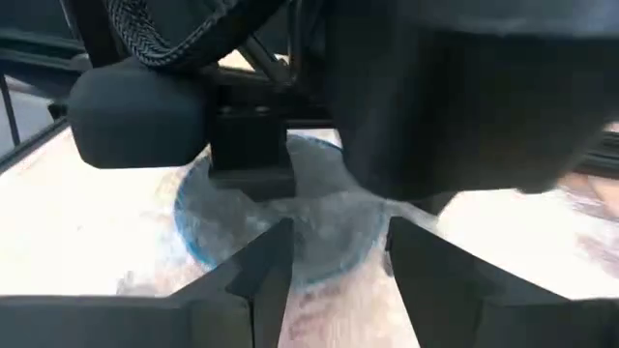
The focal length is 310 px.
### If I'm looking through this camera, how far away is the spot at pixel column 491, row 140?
~64 mm.

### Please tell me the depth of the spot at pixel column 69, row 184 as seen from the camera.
~265 mm.

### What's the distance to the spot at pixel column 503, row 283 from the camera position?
~63 mm.

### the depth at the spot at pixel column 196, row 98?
~97 mm.

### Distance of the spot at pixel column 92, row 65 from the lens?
~357 mm.

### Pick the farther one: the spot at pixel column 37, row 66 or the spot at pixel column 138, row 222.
The spot at pixel column 37, row 66.

